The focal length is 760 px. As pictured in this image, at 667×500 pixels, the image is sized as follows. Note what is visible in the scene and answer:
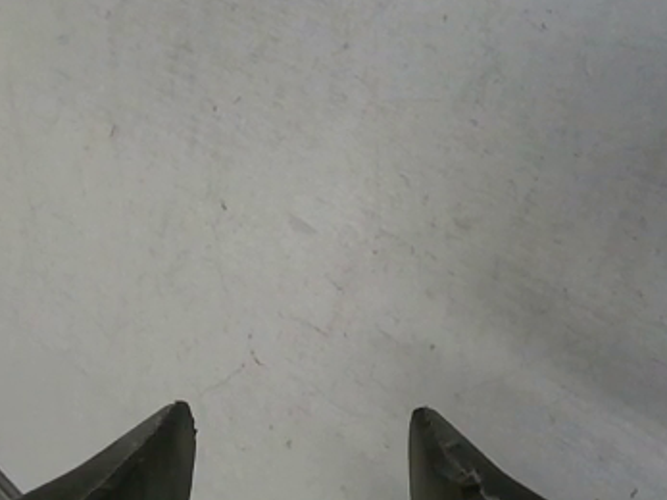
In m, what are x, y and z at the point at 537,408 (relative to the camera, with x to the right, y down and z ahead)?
(0.059, 0.046, 0.212)

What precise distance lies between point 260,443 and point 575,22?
17.6cm

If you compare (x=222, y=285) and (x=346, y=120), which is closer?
(x=346, y=120)

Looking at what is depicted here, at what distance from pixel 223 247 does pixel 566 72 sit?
136mm

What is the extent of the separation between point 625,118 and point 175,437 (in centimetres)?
13.7

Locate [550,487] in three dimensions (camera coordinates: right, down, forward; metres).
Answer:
(0.063, 0.069, 0.211)

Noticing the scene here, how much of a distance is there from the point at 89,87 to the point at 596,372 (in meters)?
0.232

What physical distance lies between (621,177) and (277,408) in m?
0.143

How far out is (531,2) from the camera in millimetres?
208

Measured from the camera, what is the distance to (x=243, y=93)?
270mm

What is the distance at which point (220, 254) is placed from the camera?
11.12 inches

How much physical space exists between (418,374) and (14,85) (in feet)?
0.777

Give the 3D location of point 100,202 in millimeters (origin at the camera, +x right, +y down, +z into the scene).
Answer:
(-98, -19, 322)

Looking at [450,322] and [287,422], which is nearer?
[450,322]

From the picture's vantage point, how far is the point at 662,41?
189 millimetres

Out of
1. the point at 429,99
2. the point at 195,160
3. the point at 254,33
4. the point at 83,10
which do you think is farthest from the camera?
the point at 83,10

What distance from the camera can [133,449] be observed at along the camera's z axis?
114 mm

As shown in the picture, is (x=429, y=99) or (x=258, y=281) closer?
(x=429, y=99)

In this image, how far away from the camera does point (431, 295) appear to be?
231mm

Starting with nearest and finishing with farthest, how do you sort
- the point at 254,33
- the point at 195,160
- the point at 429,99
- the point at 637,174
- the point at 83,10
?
the point at 637,174, the point at 429,99, the point at 254,33, the point at 195,160, the point at 83,10

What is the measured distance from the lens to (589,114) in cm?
20.0

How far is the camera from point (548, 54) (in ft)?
0.674

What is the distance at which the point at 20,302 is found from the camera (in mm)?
367
